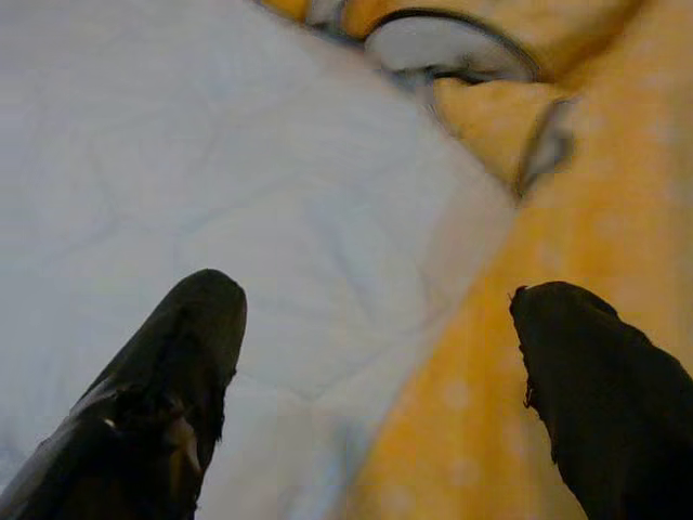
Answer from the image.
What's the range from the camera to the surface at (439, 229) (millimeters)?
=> I'd say 237 millimeters.
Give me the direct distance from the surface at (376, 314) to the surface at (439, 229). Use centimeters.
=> That's roughly 6.2 centimeters.
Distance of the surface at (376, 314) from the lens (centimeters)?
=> That's 20.9 centimeters.
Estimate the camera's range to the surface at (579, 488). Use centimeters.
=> Around 7.4 centimeters.
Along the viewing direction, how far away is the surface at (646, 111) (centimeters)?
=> That's 18.0 centimeters.
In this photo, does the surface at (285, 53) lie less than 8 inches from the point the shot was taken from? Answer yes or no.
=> No.
